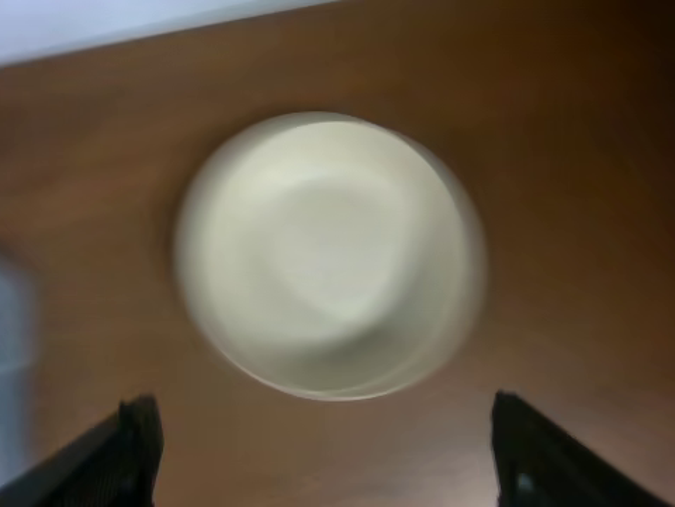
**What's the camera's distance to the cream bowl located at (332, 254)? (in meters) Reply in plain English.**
From the viewpoint of this photo, the cream bowl located at (332, 254) is 0.378 meters away.

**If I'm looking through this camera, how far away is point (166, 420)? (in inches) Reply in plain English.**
Point (166, 420) is at a depth of 13.2 inches.

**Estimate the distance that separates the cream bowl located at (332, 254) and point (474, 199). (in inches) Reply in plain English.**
In the real scene, the cream bowl located at (332, 254) and point (474, 199) are separated by 5.3 inches, point to point.

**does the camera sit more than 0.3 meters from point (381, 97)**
yes

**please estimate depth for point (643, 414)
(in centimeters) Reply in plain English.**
Measured from the camera, point (643, 414) is 38.7 centimeters away.

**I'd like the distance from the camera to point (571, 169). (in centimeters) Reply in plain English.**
The camera is separated from point (571, 169) by 42.4 centimeters.

